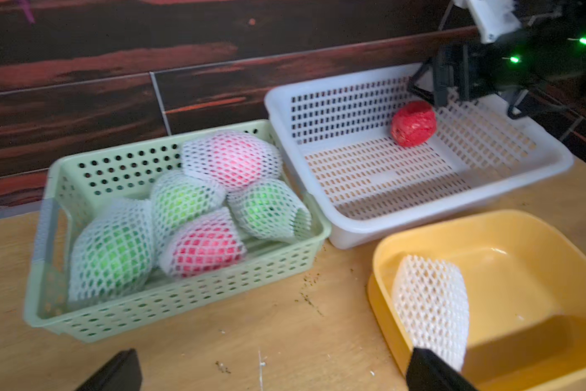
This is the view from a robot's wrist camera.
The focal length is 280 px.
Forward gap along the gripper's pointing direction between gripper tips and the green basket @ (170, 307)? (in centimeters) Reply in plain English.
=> Projected onto the approach axis, the distance from the fingertips to the green basket @ (170, 307) comes to 15.9 cm.
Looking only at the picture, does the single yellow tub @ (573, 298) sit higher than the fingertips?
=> Yes.
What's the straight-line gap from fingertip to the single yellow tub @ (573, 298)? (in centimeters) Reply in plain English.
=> The distance from the fingertips to the single yellow tub is 41.2 cm.
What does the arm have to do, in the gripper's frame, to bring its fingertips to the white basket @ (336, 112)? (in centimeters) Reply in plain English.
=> From the current fingertip position, the white basket @ (336, 112) is reached by moving 11.3 cm right, 0.5 cm up and 42.2 cm forward.
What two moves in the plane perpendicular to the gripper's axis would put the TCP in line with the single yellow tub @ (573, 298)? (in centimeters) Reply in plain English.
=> Aligning the claw with the single yellow tub @ (573, 298) in the gripper frame takes 34.4 cm right and 14.3 cm down.
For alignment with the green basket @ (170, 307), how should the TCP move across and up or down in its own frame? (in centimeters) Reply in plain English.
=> Aligning the claw with the green basket @ (170, 307) in the gripper's frame takes 10.4 cm left and 13.9 cm down.
